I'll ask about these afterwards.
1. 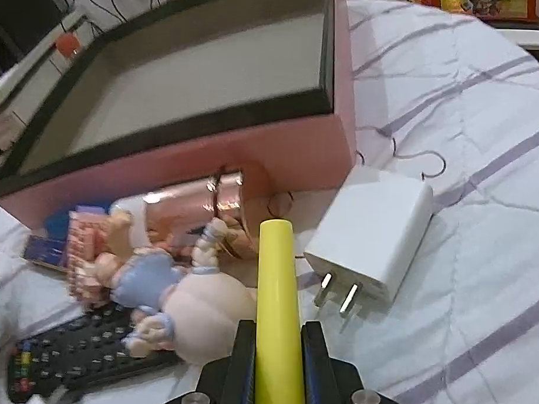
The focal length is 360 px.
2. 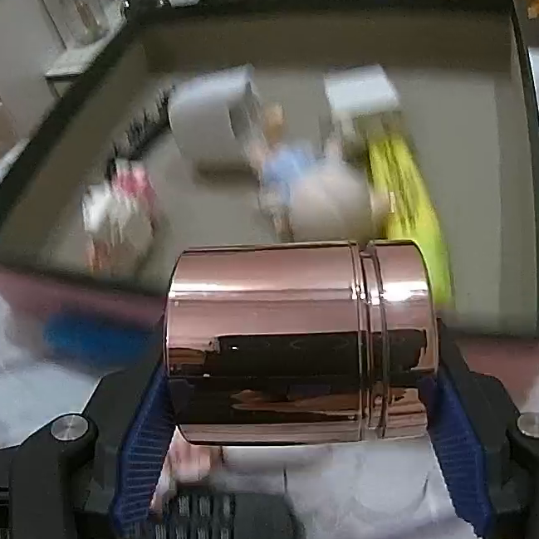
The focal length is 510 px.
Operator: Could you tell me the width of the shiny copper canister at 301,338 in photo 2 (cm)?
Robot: Around 5.3 centimetres across.
